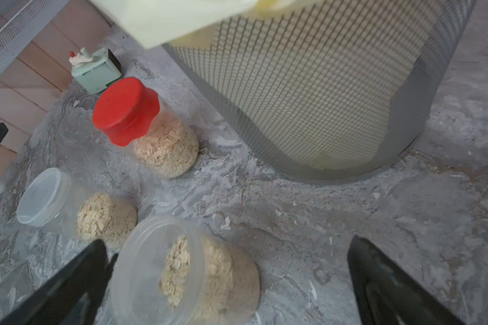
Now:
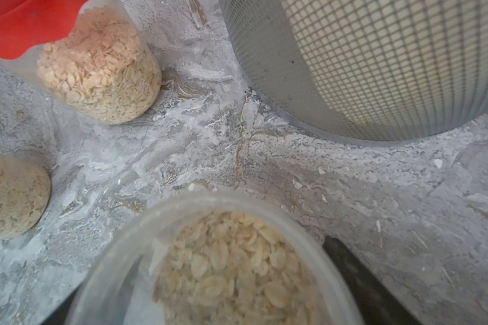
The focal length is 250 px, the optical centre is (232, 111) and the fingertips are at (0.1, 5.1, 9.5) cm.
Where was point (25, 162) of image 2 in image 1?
[125, 202]
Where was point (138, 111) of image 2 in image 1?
[184, 169]
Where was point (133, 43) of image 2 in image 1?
[179, 130]
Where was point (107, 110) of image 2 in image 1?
[166, 169]
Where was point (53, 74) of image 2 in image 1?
[140, 150]
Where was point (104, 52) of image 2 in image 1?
[164, 137]
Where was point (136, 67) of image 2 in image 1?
[180, 143]
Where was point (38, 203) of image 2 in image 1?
[130, 226]
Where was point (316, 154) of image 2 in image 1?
[292, 192]
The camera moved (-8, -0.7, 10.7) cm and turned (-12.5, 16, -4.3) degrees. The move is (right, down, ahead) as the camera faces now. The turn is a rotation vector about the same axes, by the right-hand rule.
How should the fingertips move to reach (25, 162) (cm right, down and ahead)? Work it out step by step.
Match in image 1: (125, 202)
Lens distortion: small, but non-square pixels can throw off triangulation
Depth by eye ≈ 19.4 cm
Right of the camera ≈ -16.0 cm
Down from the camera ≈ 3.7 cm
Offset = (right, down, depth) − fingertips = (-16.0, 3.7, 19.4) − (0.1, 5.1, 9.5) = (-16.1, -1.4, 9.9) cm
Would the fingertips close on that exact spot? no
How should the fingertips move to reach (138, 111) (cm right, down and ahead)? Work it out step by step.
Match in image 1: (184, 169)
Lens distortion: small
Corrected for the turn = (184, 169) rotated by (12.5, -16, 4.3) degrees = (105, 109)
Shift in x = 105 − 138 = -33 px
Pixels from centre = 105 − 232 = -127 px
Depth = (focal length × move right − pixels from centre × move ahead) / shift = (250 × (-8) − (-127) × 10.7) / (-33) = (-2000 − (-1358.9)) / (-33) = -641.1 / (-33) = 19.4 cm
Right of the camera = (x − centre x) × depth / focal length = (138 − 232) × 19.4 / 250 = -7.3 cm
Down from the camera = (y − centre y) × depth / focal length = (111 − 111) × 19.4 / 250 = 0.0 cm
Offset = (right, down, depth) − fingertips = (-7.3, 0.0, 19.4) − (0.1, 5.1, 9.5) = (-7.4, -5.1, 9.9) cm
Would the fingertips close on that exact spot? no
